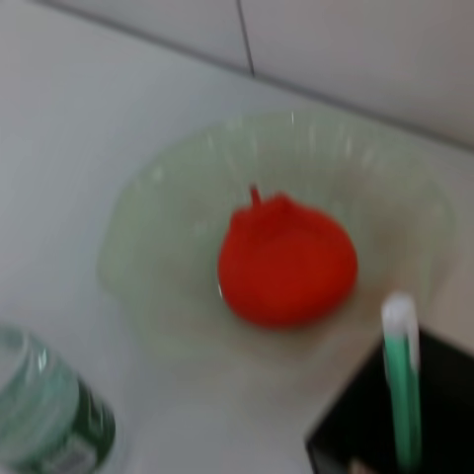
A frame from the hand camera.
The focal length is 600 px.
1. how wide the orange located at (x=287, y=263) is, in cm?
7.9 centimeters
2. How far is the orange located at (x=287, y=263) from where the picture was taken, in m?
0.339 meters
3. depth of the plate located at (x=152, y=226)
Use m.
0.416 meters
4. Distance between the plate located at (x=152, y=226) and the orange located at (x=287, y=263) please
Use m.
0.118 meters
